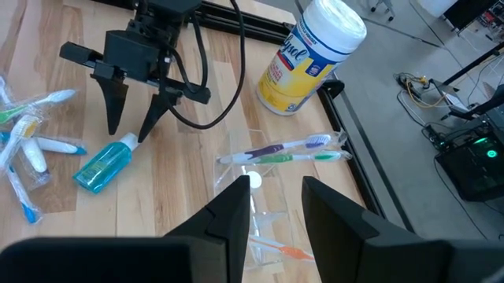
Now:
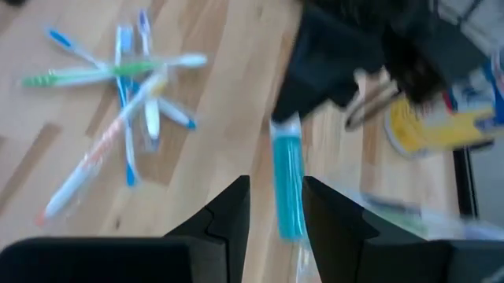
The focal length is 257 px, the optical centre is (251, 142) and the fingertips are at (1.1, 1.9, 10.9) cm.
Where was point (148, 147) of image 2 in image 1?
[39, 182]
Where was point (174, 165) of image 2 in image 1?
[75, 189]
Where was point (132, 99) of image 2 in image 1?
[5, 146]
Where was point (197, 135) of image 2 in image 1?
[89, 158]
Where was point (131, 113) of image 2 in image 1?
[8, 159]
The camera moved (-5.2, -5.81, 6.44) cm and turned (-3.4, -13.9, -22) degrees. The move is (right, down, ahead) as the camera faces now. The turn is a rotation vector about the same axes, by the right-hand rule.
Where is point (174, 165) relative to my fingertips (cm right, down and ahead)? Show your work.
Same point in image 1: (75, 189)
Lens distortion: small
With the camera's turn undone = (75, 189) rotated by (3.4, 13.9, 22) degrees = (153, 119)
Shift in y = 119 - 165 = -46 px
Pixels from centre = 119 - 142 = -23 px
Depth = (focal length * move down - pixels from centre * move ahead) / shift = (257 * (-5.81) - (-23) * 6.44) / (-46) = (-1493.17 - (-148.12)) / (-46) = -1345.05 / (-46) = 29.2 cm
Right of the camera = (x - centre x) * depth / focal length = (174 - 251) * 29.2 / 257 = -8.7 cm
Down from the camera = (y - centre y) * depth / focal length = (165 - 142) * 29.2 / 257 = 2.6 cm
Offset = (right, down, depth) - fingertips = (-8.7, 2.6, 29.2) - (1.1, 1.9, 10.9) = (-9.8, 0.7, 18.3) cm
Is that point where the fingertips would close? no
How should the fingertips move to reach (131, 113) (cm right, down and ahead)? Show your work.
Same point in image 1: (8, 159)
Lens distortion: small
With the camera's turn undone = (8, 159) rotated by (3.4, 13.9, 22) degrees = (115, 75)
Shift in y = 75 - 113 = -38 px
Pixels from centre = 75 - 142 = -67 px
Depth = (focal length * move down - pixels from centre * move ahead) / shift = (257 * (-5.81) - (-67) * 6.44) / (-38) = (-1493.17 - (-431.48)) / (-38) = -1061.69 / (-38) = 27.9 cm
Right of the camera ~ -13.2 cm
Down from the camera ~ -3.1 cm
Offset = (right, down, depth) - fingertips = (-13.2, -3.1, 27.9) - (1.1, 1.9, 10.9) = (-14.3, -5.0, 17.0) cm
Is that point where the fingertips would close? no
